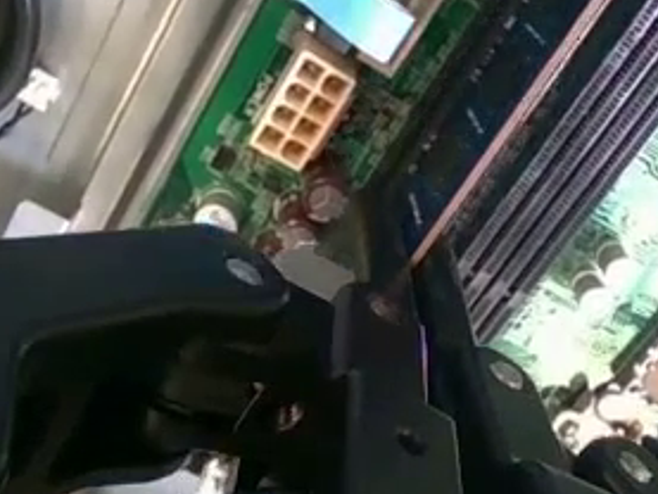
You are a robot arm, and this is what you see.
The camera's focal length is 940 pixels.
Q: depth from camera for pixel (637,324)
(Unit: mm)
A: 181 mm
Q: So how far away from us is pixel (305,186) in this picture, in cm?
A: 16.0 cm
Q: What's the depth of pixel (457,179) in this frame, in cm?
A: 14.2 cm
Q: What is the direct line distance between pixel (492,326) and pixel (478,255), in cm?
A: 1.5 cm
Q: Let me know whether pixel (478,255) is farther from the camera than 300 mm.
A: nope
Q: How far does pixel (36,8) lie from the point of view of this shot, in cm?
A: 16.5 cm
